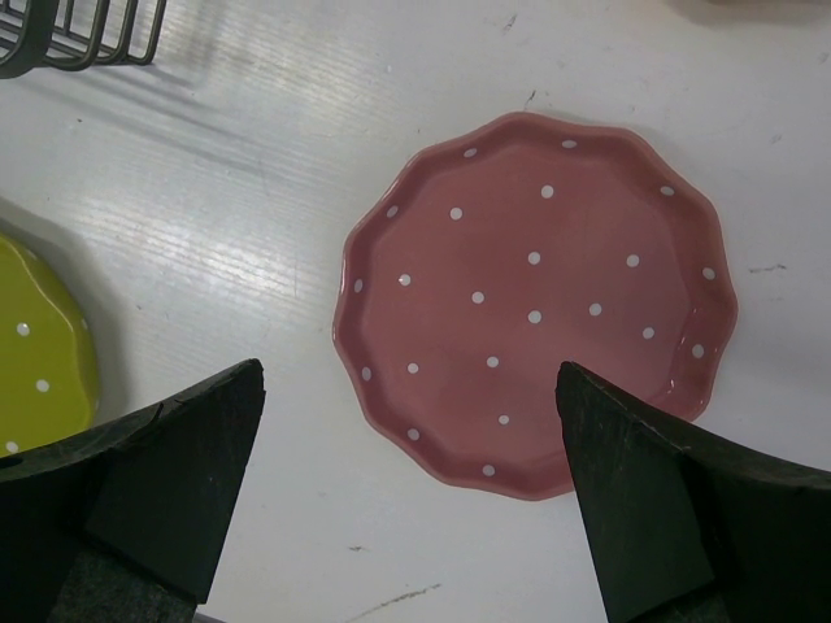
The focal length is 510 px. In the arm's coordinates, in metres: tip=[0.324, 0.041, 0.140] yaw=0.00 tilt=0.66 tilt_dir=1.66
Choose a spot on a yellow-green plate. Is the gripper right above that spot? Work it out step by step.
Yellow-green plate: pixel (47, 353)
Spot straight below the gripper: (434, 293)
Error right in the picture ≈ -0.222 m
Error up in the picture ≈ -0.037 m
Picture right, in the arm's axes = (cos(yaw), sin(yaw)) = (cos(0.00), sin(0.00)) = (1.000, 0.000)
Picture up, in the arm's axes = (-sin(yaw), cos(yaw)) = (0.000, 1.000)
Move = error right × picture right + error up × picture up = -0.222 × (1.000, 0.000) + (-0.037) × (0.000, 1.000) = (-0.222, -0.037) m
Target = tip + move = (0.324, 0.041) + (-0.222, -0.037) = (0.102, 0.004) m
Length of the move = √((-0.222)² + (-0.037)²) = 0.225 m
Lined up (within 0.02 m)? 0.225 ≥ 0.02, so no
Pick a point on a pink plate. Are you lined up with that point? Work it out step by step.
Pink plate: pixel (538, 243)
Spot straight below the gripper: (434, 293)
Error right in the picture ≈ 0.053 m
Error up in the picture ≈ 0.026 m
Picture right, in the arm's axes = (cos(yaw), sin(yaw)) = (cos(0.00), sin(0.00)) = (1.000, 0.000)
Picture up, in the arm's axes = (-sin(yaw), cos(yaw)) = (0.000, 1.000)
Move = error right × picture right + error up × picture up = 0.053 × (1.000, 0.000) + 0.026 × (0.000, 1.000) = (0.053, 0.026) m
Target = tip + move = (0.324, 0.041) + (0.053, 0.026) = (0.377, 0.067) m
Length of the move = √(0.053² + 0.026²) = 0.059 m
Lined up (within 0.02 m)? 0.059 ≥ 0.02, so no
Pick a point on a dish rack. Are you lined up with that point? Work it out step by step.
Dish rack: pixel (70, 35)
Spot straight below the gripper: (434, 293)
Error right in the picture ≈ -0.178 m
Error up in the picture ≈ 0.127 m
Picture right, in the arm's axes = (cos(yaw), sin(yaw)) = (cos(0.00), sin(0.00)) = (1.000, 0.000)
Picture up, in the arm's axes = (-sin(yaw), cos(yaw)) = (0.000, 1.000)
Move = error right × picture right + error up × picture up = -0.178 × (1.000, 0.000) + 0.127 × (0.000, 1.000) = (-0.178, 0.127) m
Target = tip + move = (0.324, 0.041) + (-0.178, 0.127) = (0.146, 0.168) m
Length of the move = √((-0.178)² + 0.127²) = 0.219 m
Lined up (within 0.02 m)? 0.219 ≥ 0.02, so no
